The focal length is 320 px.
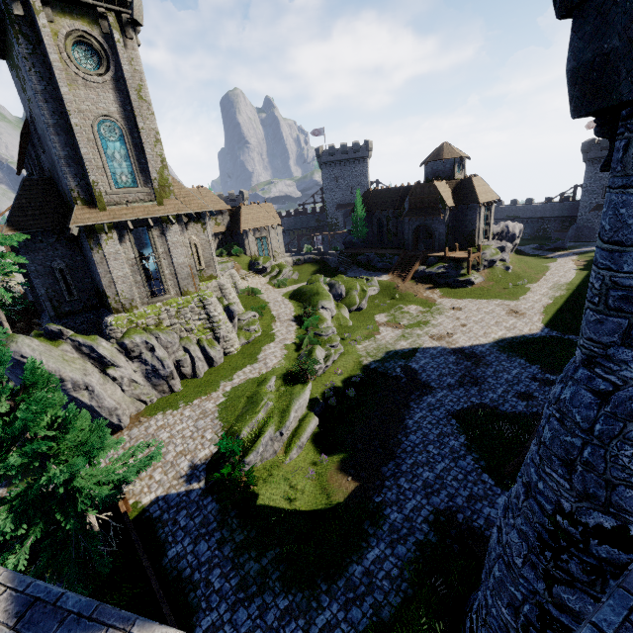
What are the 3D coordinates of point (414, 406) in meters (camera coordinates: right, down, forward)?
(6.31, 5.80, 20.28)

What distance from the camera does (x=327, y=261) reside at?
5116 centimetres

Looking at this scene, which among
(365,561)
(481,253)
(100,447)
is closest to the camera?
(100,447)

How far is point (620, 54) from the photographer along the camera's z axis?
3820 mm

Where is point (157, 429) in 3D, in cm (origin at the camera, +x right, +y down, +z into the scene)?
(-897, 640, 1789)

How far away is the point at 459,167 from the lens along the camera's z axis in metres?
44.4

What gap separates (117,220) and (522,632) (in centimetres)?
2426

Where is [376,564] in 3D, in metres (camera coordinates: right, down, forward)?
(2.28, 9.46, 12.09)

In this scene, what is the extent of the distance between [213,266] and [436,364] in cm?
2014

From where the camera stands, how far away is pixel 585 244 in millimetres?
55812

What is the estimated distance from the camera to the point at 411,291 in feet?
129

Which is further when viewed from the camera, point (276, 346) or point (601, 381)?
point (276, 346)

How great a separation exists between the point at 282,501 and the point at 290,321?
1743 cm

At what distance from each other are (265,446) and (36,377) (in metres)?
9.81

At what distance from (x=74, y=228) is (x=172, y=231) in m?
5.47

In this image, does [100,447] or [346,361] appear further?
[346,361]

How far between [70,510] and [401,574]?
38.9 ft

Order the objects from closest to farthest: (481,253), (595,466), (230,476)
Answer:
(595,466) < (230,476) < (481,253)

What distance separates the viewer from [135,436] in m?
17.7

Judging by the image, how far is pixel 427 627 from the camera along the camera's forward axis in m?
10.2

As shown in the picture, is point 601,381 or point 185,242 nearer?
point 601,381

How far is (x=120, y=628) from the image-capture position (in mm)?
2293

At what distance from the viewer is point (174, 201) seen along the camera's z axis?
21.7 metres
